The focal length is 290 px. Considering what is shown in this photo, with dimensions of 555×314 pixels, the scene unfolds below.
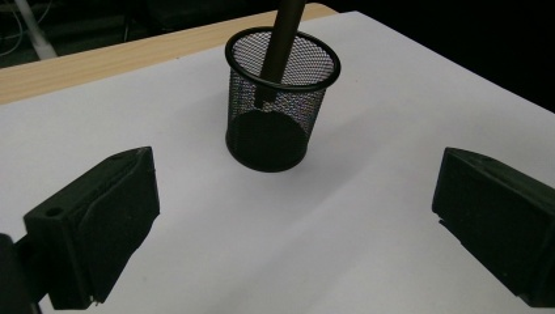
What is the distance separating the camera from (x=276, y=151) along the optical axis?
25.1 cm

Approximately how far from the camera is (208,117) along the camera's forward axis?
305 mm

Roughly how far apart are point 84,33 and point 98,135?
164.0 cm

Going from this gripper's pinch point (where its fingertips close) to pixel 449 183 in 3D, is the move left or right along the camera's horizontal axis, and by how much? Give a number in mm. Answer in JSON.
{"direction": "right", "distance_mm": 41}

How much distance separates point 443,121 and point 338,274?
0.27 meters

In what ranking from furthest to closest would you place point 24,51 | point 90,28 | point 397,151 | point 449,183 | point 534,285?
point 90,28
point 24,51
point 397,151
point 449,183
point 534,285

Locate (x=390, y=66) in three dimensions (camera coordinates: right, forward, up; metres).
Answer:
(0.176, 0.441, 0.142)

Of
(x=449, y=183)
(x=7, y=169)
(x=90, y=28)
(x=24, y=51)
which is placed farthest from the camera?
(x=90, y=28)

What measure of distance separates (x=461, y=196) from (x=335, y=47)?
41.7cm

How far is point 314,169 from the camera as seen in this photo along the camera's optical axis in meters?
0.28

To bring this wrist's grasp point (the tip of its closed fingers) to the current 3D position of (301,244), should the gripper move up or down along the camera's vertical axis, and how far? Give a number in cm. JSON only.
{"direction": "down", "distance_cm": 6.2}

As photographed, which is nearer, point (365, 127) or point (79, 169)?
point (79, 169)

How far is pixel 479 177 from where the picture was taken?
0.239ft

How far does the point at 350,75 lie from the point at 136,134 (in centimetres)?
28.8

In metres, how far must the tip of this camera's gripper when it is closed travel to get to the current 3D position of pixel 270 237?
0.13

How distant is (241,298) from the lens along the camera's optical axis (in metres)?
0.19

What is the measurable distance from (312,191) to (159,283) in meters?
0.14

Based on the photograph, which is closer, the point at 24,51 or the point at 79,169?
the point at 79,169

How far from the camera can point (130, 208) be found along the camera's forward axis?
0.236 ft

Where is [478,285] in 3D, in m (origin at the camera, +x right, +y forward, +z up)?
(0.162, 0.227, -0.104)

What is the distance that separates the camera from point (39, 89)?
321 mm

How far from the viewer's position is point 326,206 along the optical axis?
255mm

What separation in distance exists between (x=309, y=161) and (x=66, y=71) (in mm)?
320

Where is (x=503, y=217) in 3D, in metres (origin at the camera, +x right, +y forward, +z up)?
(0.054, 0.067, -0.014)

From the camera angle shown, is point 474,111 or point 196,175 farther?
point 474,111

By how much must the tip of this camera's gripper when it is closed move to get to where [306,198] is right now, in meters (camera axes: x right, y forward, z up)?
(0.017, 0.143, -0.029)

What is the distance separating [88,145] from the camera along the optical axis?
0.840 ft
